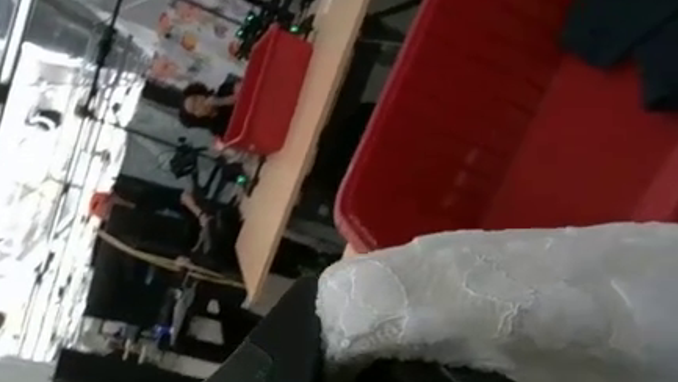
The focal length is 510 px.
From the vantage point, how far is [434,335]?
7.6cm

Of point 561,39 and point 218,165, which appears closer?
point 561,39

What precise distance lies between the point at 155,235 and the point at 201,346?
874 millimetres

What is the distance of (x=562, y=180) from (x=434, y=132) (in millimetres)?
151

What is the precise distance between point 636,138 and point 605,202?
65 mm

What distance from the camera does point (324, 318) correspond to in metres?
0.08

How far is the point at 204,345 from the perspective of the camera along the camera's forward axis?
123.98 inches

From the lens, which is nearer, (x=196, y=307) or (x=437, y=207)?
(x=437, y=207)

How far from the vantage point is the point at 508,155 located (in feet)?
2.15

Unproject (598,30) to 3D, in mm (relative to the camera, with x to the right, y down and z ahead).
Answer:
(269, -167, 565)

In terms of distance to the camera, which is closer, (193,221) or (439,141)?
(439,141)

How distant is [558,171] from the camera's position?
58.4 centimetres

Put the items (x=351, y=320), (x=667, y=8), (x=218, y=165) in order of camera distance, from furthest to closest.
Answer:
(x=218, y=165) > (x=667, y=8) > (x=351, y=320)

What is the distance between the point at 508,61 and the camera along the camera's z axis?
2.047ft

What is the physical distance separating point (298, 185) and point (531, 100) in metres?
1.44

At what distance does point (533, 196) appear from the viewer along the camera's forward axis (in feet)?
1.99

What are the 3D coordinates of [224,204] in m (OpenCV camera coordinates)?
(-0.704, 0.082, 3.051)

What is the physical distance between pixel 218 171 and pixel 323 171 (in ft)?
3.30

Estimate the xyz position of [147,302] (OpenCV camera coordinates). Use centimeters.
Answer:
(-113.8, 66.6, 288.3)

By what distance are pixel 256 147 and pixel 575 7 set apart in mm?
1919

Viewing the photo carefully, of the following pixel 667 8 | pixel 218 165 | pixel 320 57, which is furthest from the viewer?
pixel 218 165

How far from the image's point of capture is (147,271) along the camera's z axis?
2.81m

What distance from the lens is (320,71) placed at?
215.8cm
